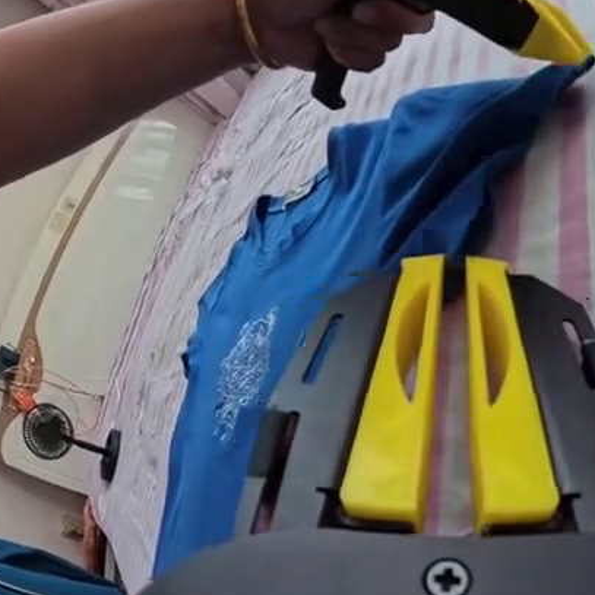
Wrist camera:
Which is the far one, the spot at (581, 47) or the spot at (322, 179)?
the spot at (322, 179)
How far is the spot at (532, 108) from the spot at (133, 325)? No need to be exact.
1627 millimeters
How far would I have to move to get from the spot at (271, 148) to the spot at (322, 179) in a straight line? No need to be exact.
378 millimeters
Is distance camera to the spot at (431, 94) smaller than 120 millimeters?
nope
